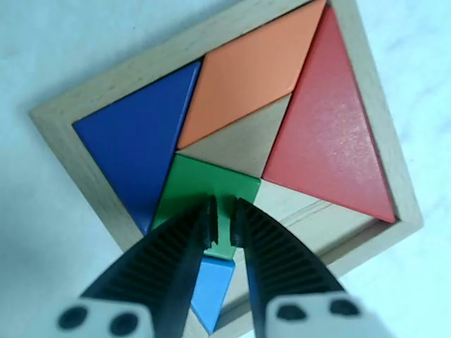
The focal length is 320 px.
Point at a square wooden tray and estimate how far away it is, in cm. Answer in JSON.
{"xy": [64, 116], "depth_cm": 10.7}
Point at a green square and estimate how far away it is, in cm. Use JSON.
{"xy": [205, 186], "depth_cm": 12.1}
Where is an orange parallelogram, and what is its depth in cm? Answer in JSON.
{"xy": [250, 67], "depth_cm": 11.5}
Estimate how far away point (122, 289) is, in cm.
8.3
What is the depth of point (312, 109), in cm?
12.4
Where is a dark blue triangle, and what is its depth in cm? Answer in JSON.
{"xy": [137, 144], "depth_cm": 11.3}
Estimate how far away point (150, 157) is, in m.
0.115
